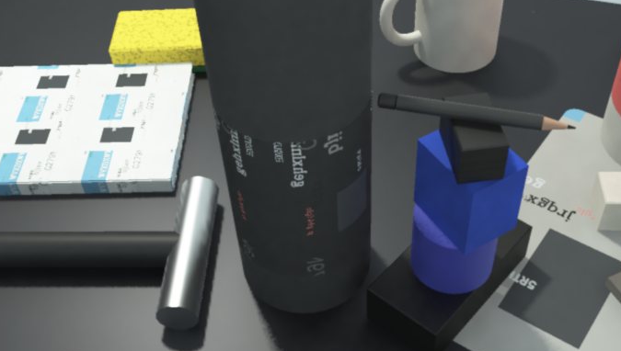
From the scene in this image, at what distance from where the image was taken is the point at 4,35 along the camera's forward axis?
0.74 m

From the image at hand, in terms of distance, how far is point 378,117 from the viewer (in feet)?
2.11

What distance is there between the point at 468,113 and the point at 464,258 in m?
0.10

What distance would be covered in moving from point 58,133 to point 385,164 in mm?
257

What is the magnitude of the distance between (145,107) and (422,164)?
28.4 centimetres

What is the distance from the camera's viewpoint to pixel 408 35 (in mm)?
672

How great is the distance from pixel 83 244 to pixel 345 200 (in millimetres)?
193

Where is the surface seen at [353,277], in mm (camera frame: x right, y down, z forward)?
(28, 66, 511)

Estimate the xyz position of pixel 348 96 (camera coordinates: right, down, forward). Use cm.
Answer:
(1.9, -4.0, 39.8)

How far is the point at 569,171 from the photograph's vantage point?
1.938ft

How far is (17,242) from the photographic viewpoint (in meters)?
0.54

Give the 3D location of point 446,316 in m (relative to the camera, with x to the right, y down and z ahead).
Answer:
(0.081, 0.084, 0.471)

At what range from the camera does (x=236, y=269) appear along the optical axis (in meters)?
0.54

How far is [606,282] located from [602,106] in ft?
0.60

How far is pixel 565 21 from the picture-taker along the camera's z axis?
71.9cm

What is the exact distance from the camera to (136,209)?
587mm

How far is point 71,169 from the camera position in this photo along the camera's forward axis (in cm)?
60.0

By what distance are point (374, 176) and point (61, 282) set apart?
235mm

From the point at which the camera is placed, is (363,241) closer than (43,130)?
Yes
